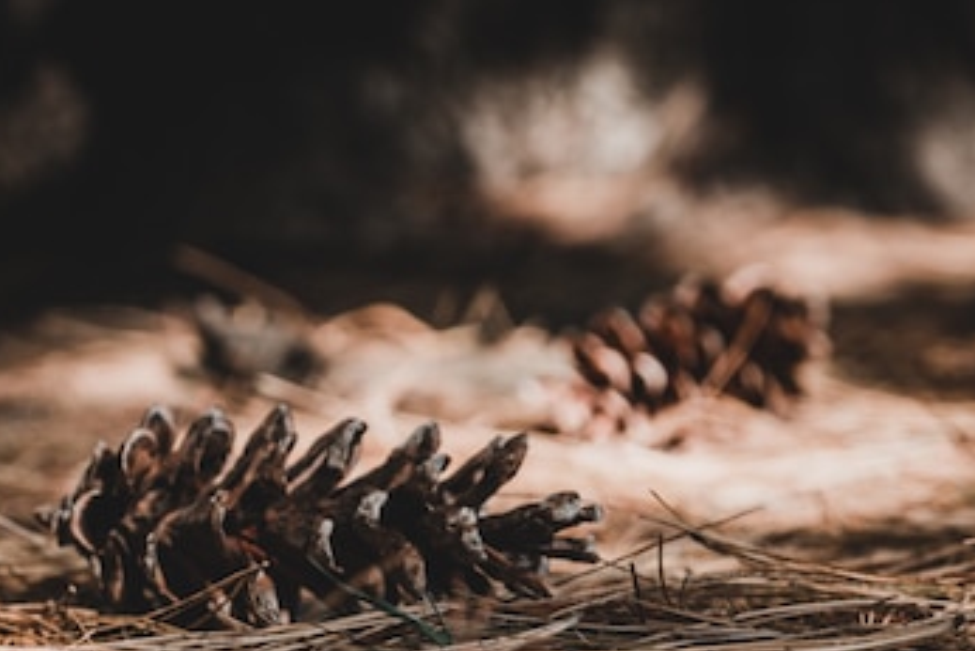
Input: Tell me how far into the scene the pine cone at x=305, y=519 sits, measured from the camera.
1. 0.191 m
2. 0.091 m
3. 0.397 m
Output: 3
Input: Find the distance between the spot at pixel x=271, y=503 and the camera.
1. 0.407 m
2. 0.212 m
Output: 1
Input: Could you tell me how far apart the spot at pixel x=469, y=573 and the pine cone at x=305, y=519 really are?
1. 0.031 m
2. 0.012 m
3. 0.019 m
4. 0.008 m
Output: 1
